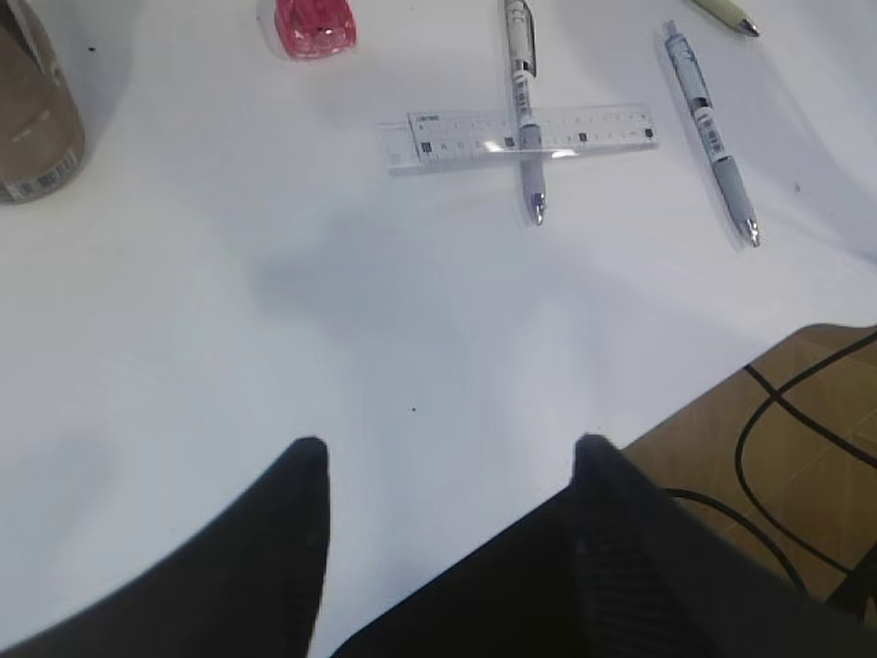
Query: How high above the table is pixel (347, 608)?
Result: about 0.0 cm
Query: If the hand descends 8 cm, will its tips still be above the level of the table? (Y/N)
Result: Y
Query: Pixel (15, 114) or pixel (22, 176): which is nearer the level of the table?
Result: pixel (22, 176)
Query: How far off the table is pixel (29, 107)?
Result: about 6.5 cm
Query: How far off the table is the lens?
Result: about 31.2 cm
